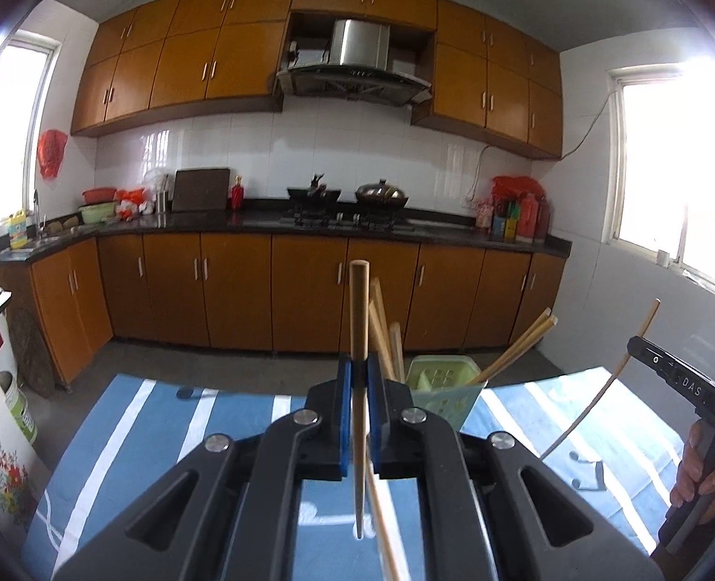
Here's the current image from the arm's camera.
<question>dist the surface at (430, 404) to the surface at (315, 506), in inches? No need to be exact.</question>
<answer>Approximately 8 inches.</answer>
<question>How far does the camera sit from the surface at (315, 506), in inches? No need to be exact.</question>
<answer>The depth is 11 inches.</answer>
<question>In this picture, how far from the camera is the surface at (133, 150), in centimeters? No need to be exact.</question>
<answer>148 centimeters from the camera.</answer>
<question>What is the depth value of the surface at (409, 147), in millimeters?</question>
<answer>The depth is 1800 millimeters.</answer>
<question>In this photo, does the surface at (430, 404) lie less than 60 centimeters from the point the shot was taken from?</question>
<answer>yes</answer>
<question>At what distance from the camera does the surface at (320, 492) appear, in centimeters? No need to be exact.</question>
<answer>The depth is 30 centimeters.</answer>
